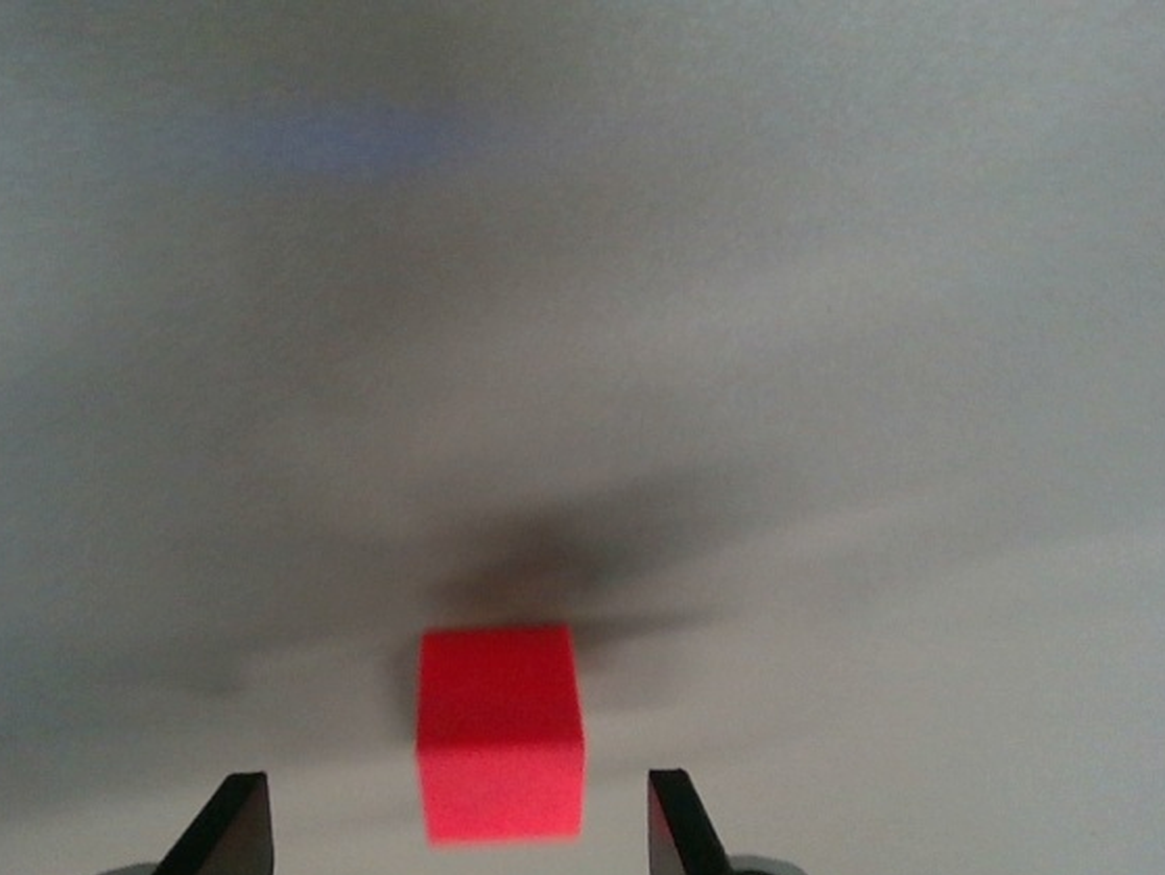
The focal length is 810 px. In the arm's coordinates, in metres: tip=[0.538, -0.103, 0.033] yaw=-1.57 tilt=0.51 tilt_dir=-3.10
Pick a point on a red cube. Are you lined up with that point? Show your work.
Red cube: pixel (500, 731)
Going straight down, the gripper lands at: (459, 788)
Error right in the picture: about 0.009 m
Error up in the picture: about 0.010 m
Picture right, in the arm's axes = (cos(yaw), sin(yaw)) = (cos(-1.57), sin(-1.57)) = (0.001, -1.000)
Picture up, in the arm's axes = (-sin(yaw), cos(yaw)) = (1.000, 0.001)
Move = error right * picture right + error up * picture up = 0.009 * (0.001, -1.000) + 0.010 * (1.000, 0.001) = (0.010, -0.009) m
New position = tip + move = (0.538, -0.103) + (0.010, -0.009) = (0.548, -0.112) m
Distance to move = sqrt(0.010^2 + (-0.009)^2) = 0.013 m
Lined up (within 0.02 m)? 0.013 < 0.02, so yes
